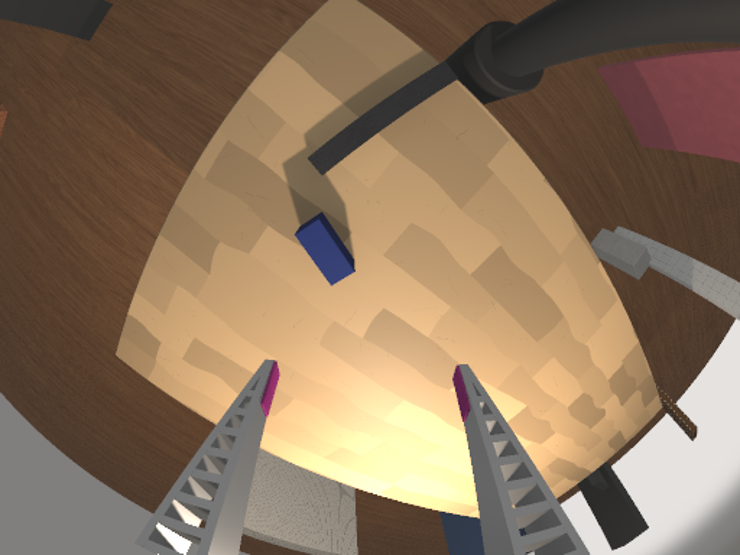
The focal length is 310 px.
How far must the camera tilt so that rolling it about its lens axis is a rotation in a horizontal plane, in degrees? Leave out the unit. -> 23
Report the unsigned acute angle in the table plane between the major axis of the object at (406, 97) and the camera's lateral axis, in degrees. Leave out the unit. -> 38
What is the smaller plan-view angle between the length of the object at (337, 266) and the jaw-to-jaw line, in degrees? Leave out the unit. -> 57
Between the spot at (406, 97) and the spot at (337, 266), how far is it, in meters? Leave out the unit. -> 0.19
